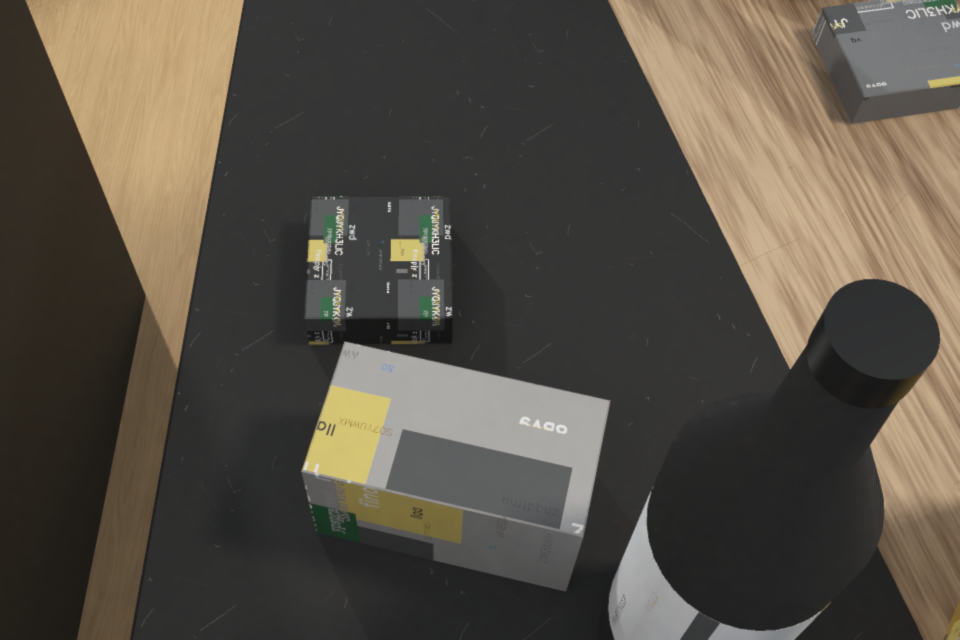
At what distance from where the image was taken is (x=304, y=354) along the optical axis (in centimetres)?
64.1

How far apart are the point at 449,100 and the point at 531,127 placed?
0.053 meters

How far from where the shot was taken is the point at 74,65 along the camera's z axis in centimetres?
151.7

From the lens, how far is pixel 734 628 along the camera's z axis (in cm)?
42.4

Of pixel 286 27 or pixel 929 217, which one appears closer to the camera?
pixel 929 217

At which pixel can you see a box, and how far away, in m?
(379, 270), 0.634 m

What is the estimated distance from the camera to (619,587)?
50.5cm

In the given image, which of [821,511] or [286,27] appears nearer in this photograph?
[821,511]

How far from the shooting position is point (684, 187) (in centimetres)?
70.3

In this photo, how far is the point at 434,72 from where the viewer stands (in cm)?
74.1

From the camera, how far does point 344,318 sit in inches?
24.40

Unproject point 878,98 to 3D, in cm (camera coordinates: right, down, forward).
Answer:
(23.7, -13.1, 71.2)

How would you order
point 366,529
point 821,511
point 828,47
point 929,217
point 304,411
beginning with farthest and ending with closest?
point 828,47 → point 929,217 → point 304,411 → point 366,529 → point 821,511

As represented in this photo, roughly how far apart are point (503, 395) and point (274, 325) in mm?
164

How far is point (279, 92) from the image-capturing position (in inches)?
28.69

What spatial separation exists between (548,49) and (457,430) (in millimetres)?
314

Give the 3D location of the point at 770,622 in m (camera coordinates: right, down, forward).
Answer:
(0.100, 0.104, 0.414)

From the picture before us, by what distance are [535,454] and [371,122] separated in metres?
0.275
